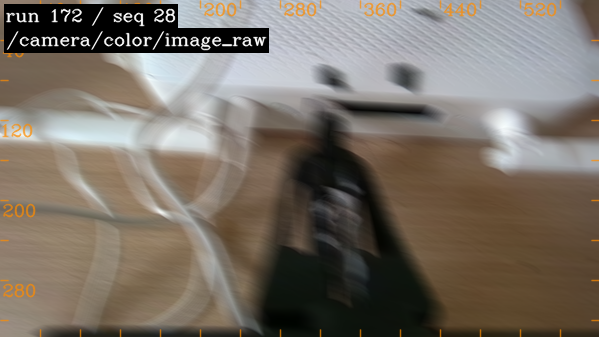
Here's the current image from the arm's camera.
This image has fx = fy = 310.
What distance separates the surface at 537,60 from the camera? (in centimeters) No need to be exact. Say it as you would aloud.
Twelve centimetres.
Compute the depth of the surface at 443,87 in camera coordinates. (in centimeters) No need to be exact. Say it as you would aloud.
Twelve centimetres.
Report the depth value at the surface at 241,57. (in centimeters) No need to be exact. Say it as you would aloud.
Thirteen centimetres.
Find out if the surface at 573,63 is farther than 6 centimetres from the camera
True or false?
True.
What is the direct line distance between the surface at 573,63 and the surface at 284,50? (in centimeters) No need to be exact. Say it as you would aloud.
Twelve centimetres.
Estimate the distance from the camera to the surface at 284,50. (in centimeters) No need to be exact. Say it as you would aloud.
Thirteen centimetres.
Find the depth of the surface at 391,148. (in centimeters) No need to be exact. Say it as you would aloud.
Fifteen centimetres.
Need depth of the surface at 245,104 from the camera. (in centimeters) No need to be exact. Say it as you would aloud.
Thirteen centimetres.
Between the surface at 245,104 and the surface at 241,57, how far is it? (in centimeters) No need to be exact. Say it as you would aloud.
Two centimetres.
